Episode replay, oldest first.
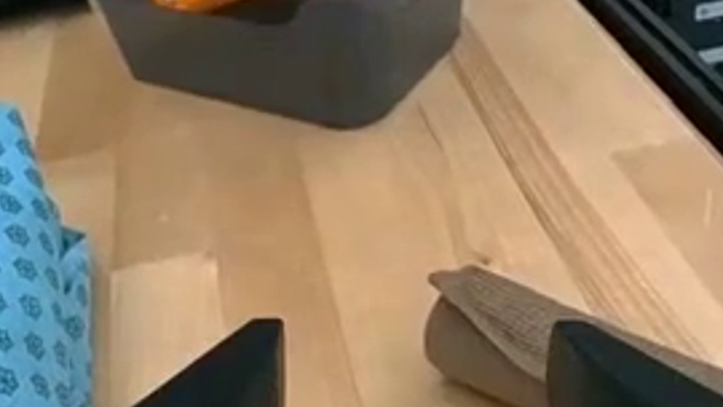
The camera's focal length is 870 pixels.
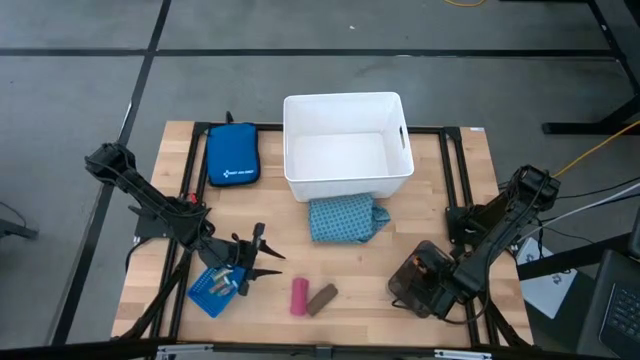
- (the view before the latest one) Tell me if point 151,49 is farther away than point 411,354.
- Yep.
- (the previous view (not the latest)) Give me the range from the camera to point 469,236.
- Roughly 46.5 cm.
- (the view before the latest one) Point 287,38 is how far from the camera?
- Roughly 53.5 cm.
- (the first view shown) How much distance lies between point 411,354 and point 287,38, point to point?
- Roughly 23.1 cm.
